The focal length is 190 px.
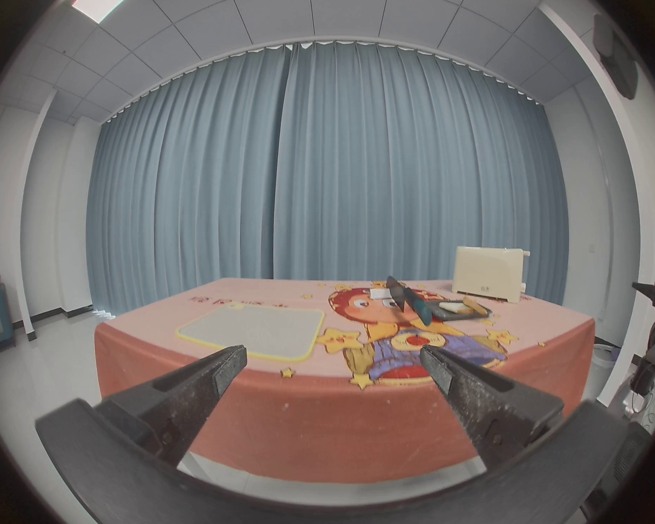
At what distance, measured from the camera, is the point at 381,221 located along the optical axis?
1.226 meters

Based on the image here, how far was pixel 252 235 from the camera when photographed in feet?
4.122

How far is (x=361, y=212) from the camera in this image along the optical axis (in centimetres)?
122.5

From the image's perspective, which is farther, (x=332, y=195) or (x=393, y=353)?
(x=332, y=195)

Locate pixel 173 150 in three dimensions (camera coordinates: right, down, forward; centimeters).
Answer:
(-141.0, -102.3, 121.0)

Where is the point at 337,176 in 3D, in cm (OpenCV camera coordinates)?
(6.6, -58.6, 119.9)

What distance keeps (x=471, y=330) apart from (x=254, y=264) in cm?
128.0

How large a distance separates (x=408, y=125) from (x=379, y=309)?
4.773 feet

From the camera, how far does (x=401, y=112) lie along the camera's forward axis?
1.142m

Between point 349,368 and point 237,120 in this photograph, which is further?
point 237,120

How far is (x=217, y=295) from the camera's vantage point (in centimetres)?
52.7

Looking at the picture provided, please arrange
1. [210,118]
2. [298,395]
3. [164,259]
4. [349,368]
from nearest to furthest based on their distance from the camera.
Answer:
[298,395] → [349,368] → [210,118] → [164,259]

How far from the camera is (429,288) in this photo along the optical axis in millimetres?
629

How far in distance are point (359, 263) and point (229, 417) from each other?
115.4cm

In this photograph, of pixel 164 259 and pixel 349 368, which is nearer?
pixel 349 368

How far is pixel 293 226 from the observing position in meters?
1.264

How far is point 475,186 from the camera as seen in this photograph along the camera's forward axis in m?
1.180

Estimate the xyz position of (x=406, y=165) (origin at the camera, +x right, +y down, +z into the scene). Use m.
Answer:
(0.575, -0.698, 1.183)

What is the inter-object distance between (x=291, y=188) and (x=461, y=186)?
1.301 meters

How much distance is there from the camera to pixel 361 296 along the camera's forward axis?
55.2 centimetres

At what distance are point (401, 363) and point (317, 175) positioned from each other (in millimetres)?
1268

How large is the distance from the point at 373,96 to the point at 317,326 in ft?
5.578

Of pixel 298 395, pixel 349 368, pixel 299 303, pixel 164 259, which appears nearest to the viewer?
pixel 298 395
